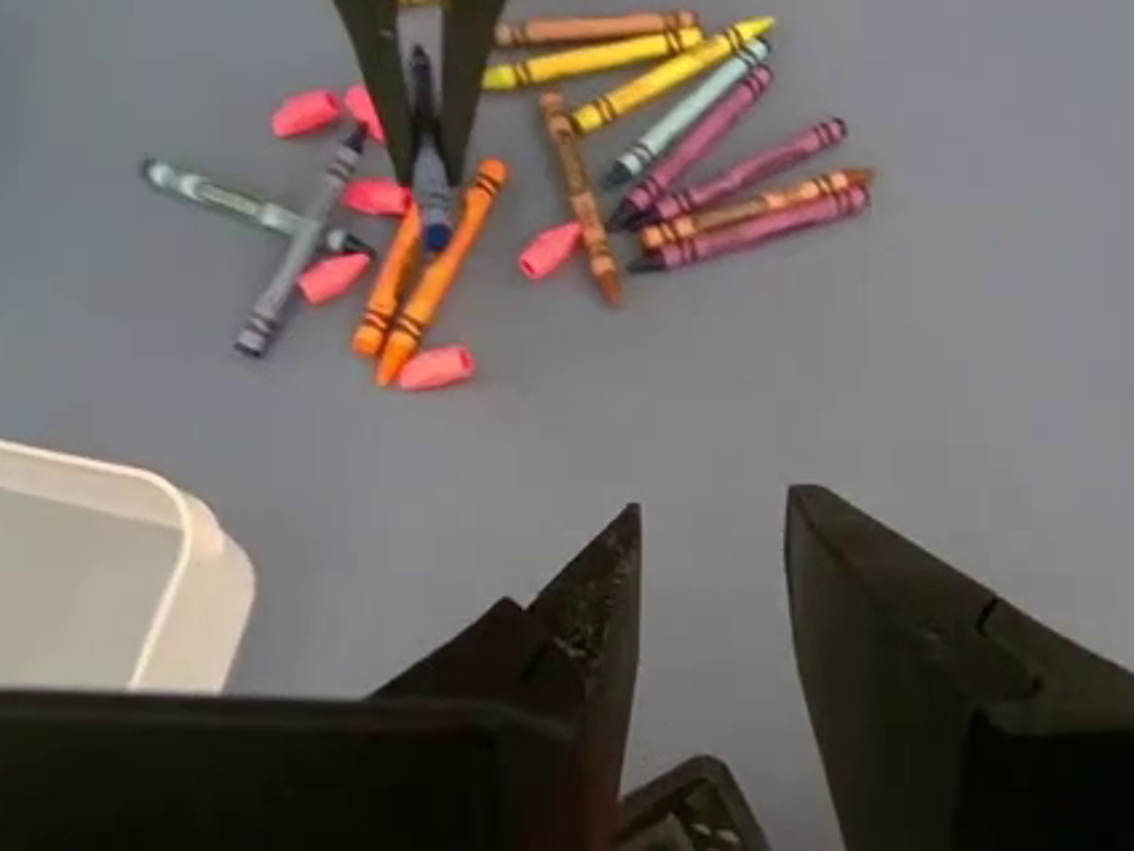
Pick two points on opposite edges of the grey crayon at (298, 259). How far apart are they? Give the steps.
Real size ~ 8.6 cm
Edges: (248, 355), (365, 135)
Size in pixels = sqrt((365 - 248)**2 + (355 - 135)**2) = 249 px
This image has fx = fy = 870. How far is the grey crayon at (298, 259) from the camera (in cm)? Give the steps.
Depth = focal length * real size / size in pixels = 870 * 8.6 / 249 = 30.0 cm
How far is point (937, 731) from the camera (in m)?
0.064
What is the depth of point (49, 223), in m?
0.313
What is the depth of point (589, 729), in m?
0.063
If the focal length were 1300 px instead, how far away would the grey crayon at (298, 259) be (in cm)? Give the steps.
Depth = focal length * real size / size in pixels = 1300 * 8.6 / 249 = 44.9 cm
